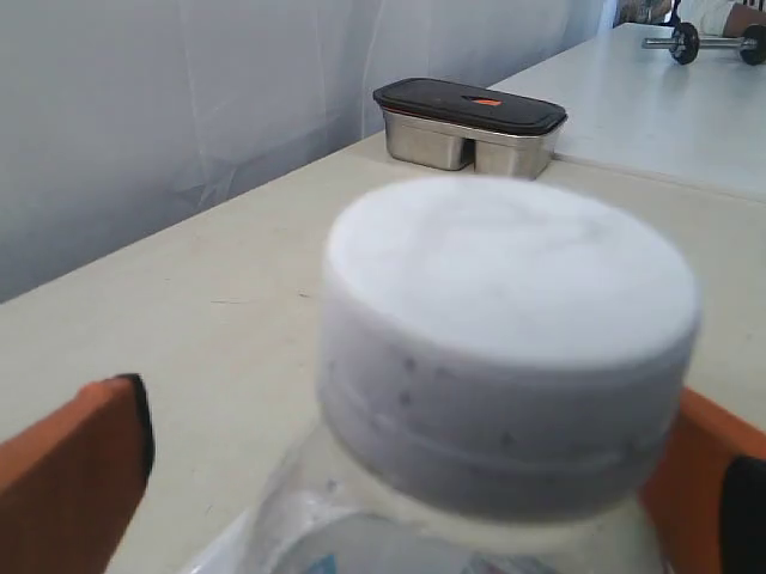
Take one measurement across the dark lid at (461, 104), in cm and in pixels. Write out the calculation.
Physical size ≈ 23.6 cm
Opposite edges: (379, 88), (560, 124)
Apparent size = sqrt((560 - 379)^2 + (124 - 88)^2) = 185 px
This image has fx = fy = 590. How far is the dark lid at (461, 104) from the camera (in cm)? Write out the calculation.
Depth = focal length * physical size / apparent size = 590 * 23.6 / 185 = 75.3 cm
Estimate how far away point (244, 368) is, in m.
0.398
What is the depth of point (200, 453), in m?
0.333
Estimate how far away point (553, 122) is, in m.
0.701
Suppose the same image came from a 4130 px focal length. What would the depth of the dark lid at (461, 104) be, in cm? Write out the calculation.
Depth = focal length * physical size / apparent size = 4130 * 23.6 / 185 = 526.9 cm
